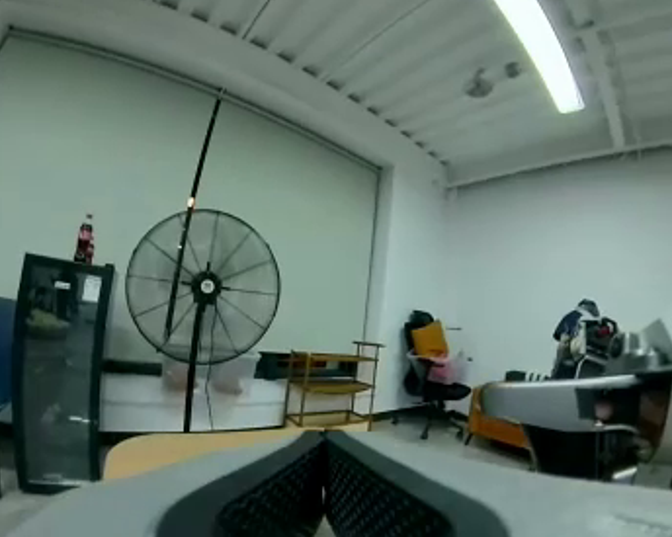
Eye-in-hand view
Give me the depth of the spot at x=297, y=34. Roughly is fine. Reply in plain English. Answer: 1.9 metres.
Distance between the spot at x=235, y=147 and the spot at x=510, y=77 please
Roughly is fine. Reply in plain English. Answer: I'd say 2.2 metres.
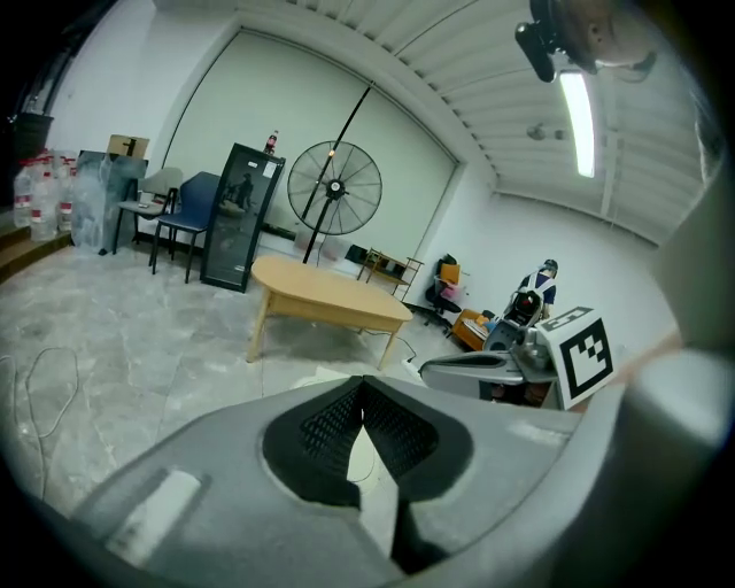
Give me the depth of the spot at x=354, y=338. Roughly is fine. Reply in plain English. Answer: 1.4 metres.
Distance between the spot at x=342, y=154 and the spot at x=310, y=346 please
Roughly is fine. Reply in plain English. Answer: I'd say 1.5 metres.
